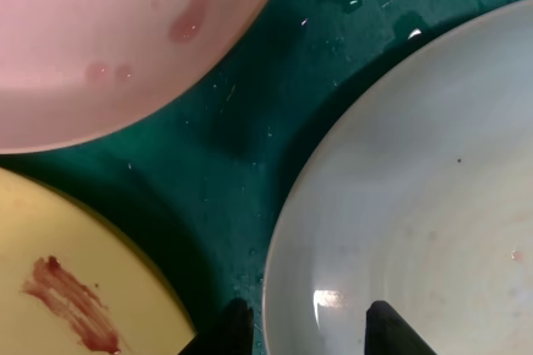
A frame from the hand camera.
fingertips → the white plate located at (480, 196) - 0.071 m
sensor-to-yellow plate located at (11, 343) distance - 0.140 m
planar TCP move to the yellow plate located at (11, 343) - left: 0.105 m / down: 0.042 m
